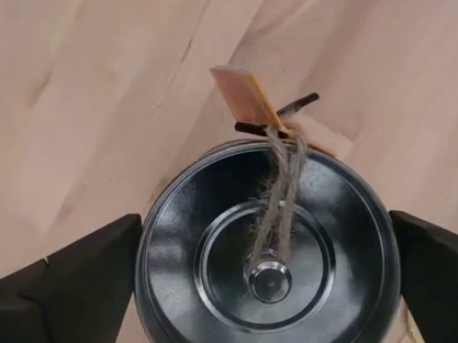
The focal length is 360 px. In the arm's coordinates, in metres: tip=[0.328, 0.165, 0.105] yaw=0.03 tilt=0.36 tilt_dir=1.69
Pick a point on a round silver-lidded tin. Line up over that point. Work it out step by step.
Round silver-lidded tin: pixel (269, 261)
Going straight down, the gripper lands at: (264, 228)
Offset right in the picture: about 0.000 m
Offset up in the picture: about -0.005 m
Picture right, in the arm's axes = (cos(yaw), sin(yaw)) = (cos(0.03), sin(0.03)) = (1.000, 0.030)
Picture up, in the arm's axes = (-sin(yaw), cos(yaw)) = (-0.030, 1.000)
Move = offset right * picture right + offset up * picture up = 0.000 * (1.000, 0.030) + (-0.005) * (-0.030, 1.000) = (0.000, -0.005) m
Target = tip + move = (0.328, 0.165) + (0.000, -0.005) = (0.328, 0.160) m
Distance to move = sqrt(0.000^2 + (-0.005)^2) = 0.005 m
Already lined up (within 0.02 m)? 0.005 < 0.02, so yes
